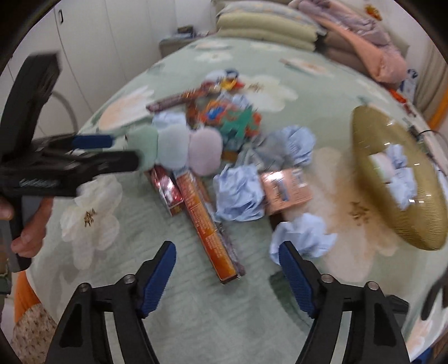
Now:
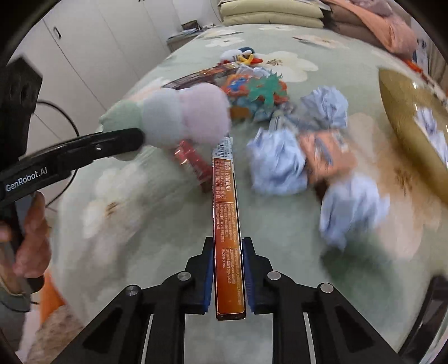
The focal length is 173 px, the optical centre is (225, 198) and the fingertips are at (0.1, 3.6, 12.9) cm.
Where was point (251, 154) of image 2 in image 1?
[217, 185]
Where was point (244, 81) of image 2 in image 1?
[221, 111]
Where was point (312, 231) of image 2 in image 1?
[264, 255]
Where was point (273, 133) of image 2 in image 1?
[239, 168]
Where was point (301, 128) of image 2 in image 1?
[266, 162]
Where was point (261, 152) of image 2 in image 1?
[225, 186]
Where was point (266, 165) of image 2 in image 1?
[228, 197]
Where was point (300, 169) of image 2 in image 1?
[258, 202]
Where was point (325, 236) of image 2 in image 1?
[274, 260]
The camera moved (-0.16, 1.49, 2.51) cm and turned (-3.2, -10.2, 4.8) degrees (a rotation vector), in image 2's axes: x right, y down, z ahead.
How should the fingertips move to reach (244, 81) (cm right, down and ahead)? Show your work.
Same point in image 1: (221, 111)
Lens distortion: too large to triangulate
Estimated depth ≈ 17.4 cm
Right of the camera ≈ 2.2 cm
Down from the camera ≈ -14.2 cm
From the fingertips = (right, down, depth) - fingertips = (2.2, -14.2, 17.4) - (0.1, 3.6, 12.9) = (2.1, -17.8, 4.5) cm
Between the fingers? no
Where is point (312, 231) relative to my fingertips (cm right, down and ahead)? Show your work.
Same point in image 1: (264, 255)
Lens distortion: noticeable, but triangulation still works here
With the camera's turn undone = (264, 255) rotated by (3.2, 10.2, -4.8) degrees = (302, 243)
Parallax in y = 243 - 231 = 12 px
Pixels from centre = 243 - 198 = 45 px
Depth = (focal length × move down - pixels from centre × move ahead) / parallax = (173 × 1.49 - 45 × 2.51) / 12 = (257.77 - 112.95) / 12 = 144.82 / 12 = 12.1 cm
Right of the camera ≈ 6.8 cm
Down from the camera ≈ 2.6 cm
From the fingertips = (right, down, depth) - fingertips = (6.8, 2.6, 12.1) - (0.1, 3.6, 12.9) = (6.7, -1.0, -0.8) cm
Between the fingers? no
